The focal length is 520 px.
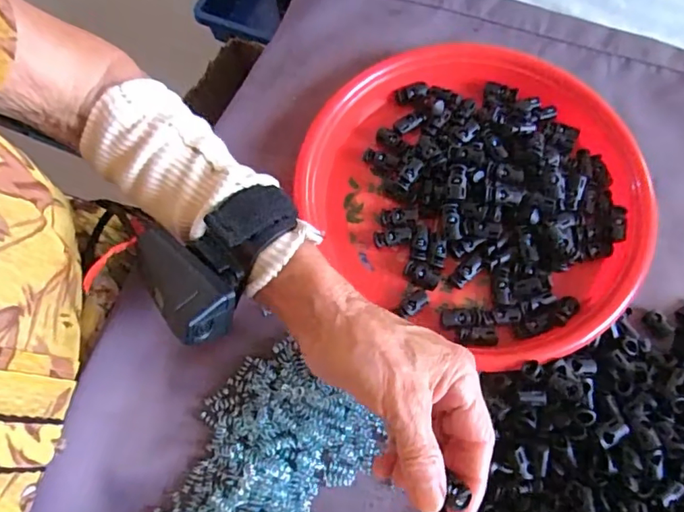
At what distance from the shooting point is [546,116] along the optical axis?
413mm

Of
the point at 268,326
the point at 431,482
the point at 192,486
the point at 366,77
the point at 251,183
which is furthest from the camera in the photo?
the point at 366,77

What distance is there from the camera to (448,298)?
1.218ft

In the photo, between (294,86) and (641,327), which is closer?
(641,327)

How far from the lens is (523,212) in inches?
14.58

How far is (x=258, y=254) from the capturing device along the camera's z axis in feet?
0.923

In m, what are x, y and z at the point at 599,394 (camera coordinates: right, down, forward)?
(0.167, 0.089, 0.327)

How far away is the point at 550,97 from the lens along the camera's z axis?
41.0cm

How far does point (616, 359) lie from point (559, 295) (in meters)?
0.056

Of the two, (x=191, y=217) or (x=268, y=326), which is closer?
(x=191, y=217)

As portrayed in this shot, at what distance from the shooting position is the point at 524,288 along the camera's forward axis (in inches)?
14.19

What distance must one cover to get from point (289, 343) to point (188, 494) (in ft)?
0.370

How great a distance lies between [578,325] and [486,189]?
11.4 cm

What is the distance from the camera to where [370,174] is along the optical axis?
1.330 feet

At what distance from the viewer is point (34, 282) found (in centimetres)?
26.4

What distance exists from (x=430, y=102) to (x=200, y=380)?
0.906ft

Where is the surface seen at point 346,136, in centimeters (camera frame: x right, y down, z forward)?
(0.4, -9.6, 41.7)

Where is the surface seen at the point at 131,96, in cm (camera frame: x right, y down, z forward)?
(-11.9, -9.1, 30.1)

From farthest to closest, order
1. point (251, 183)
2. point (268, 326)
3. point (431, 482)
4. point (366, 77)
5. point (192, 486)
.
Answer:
point (366, 77) > point (268, 326) > point (192, 486) > point (251, 183) > point (431, 482)

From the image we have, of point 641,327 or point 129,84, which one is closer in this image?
point 129,84

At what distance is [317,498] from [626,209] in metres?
0.299

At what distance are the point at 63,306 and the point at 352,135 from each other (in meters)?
0.241

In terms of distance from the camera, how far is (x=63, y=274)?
0.282m
